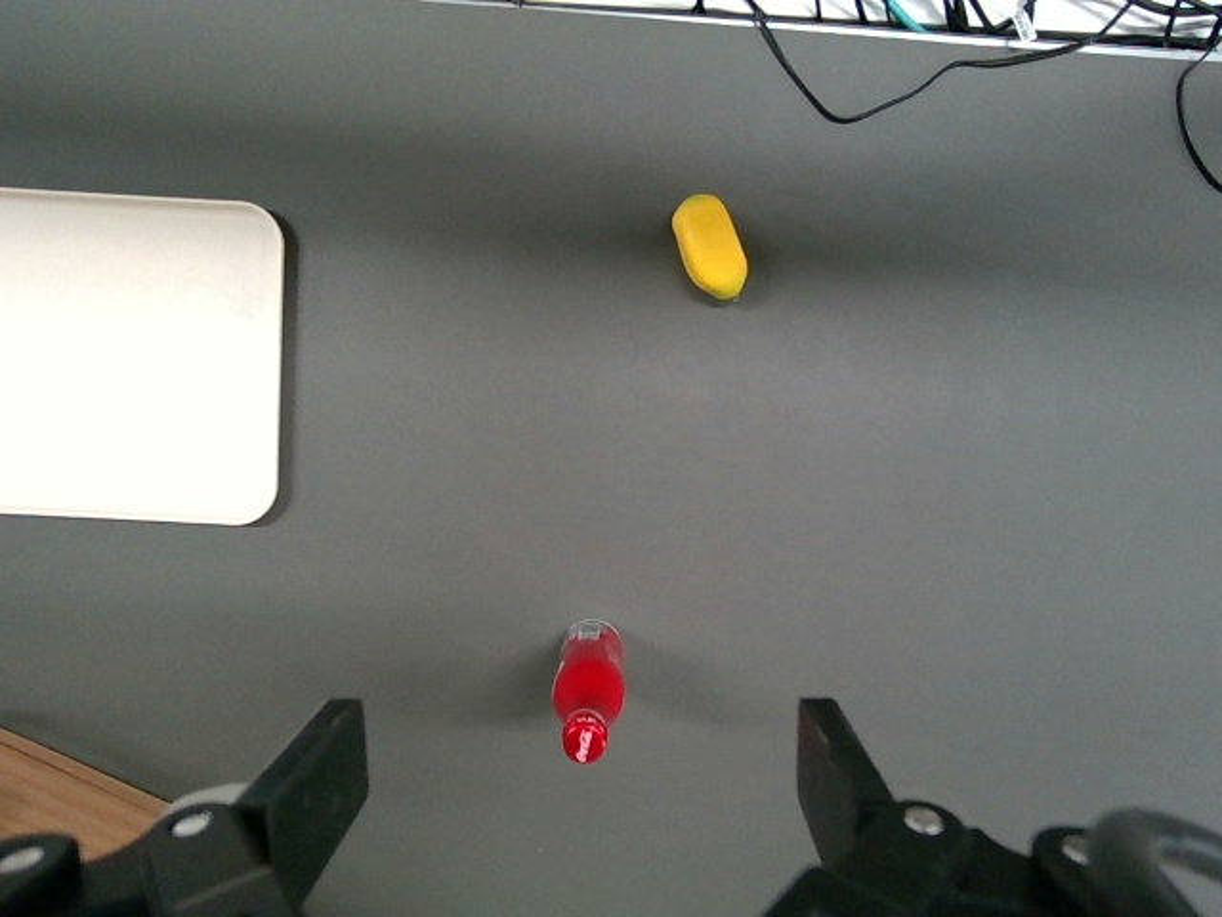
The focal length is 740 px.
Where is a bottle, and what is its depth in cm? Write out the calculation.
Location: (587, 688)
Endpoints: (553, 684), (622, 699)
Apparent span = sqrt((622 - 553)^2 + (699 - 684)^2) = 71 px
Actual span ≈ 5.0 cm
Distance = focal length * actual span / apparent span = 740 * 5.0 / 71 = 52.1 cm
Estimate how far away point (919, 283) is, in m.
0.627
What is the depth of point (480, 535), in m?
0.630
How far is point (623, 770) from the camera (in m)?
0.647
